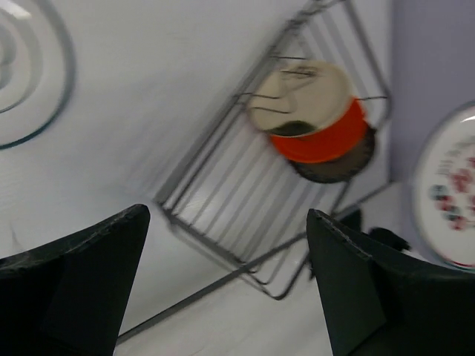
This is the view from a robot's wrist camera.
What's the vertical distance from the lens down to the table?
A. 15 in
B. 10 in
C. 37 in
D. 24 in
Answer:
A.
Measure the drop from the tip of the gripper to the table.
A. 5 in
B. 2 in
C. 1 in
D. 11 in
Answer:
D.
